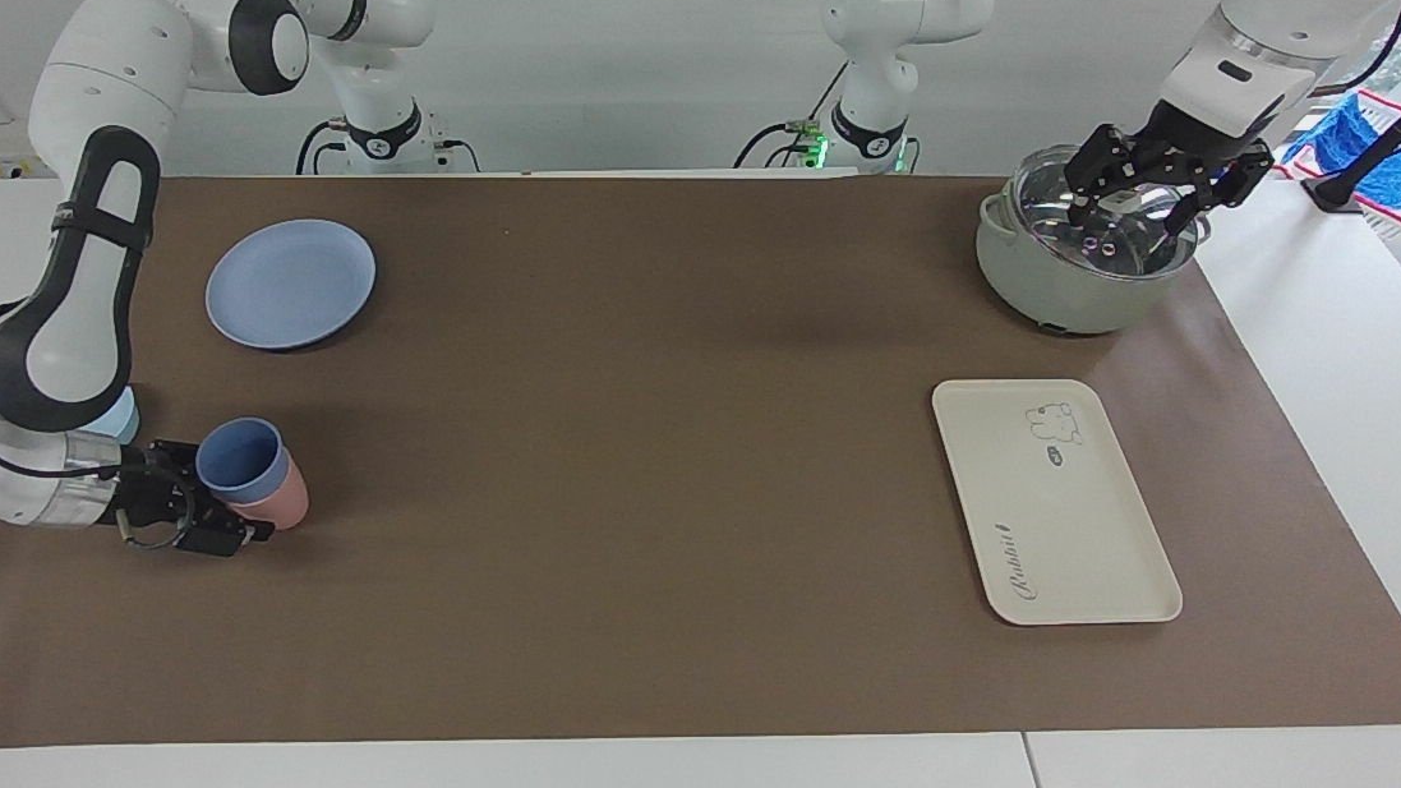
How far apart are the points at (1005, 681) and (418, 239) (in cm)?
93.6
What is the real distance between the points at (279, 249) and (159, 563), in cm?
45.8
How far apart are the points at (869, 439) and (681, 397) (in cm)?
24.2
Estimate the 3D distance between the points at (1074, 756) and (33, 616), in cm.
109.2
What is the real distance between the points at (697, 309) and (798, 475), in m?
0.28
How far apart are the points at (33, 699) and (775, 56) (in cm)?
171.3
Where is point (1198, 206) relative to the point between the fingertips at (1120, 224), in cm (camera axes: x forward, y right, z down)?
-3.4, 4.8, -1.1
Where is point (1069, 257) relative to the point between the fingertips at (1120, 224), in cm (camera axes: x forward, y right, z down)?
26.1, 9.8, 0.7
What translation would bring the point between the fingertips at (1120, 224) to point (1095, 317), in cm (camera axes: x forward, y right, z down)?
28.5, 14.4, 8.3
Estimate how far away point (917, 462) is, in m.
0.97
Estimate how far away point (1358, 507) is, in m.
0.95
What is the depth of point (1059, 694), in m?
0.81
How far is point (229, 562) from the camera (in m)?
0.88
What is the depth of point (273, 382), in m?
1.02
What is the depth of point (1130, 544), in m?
0.91
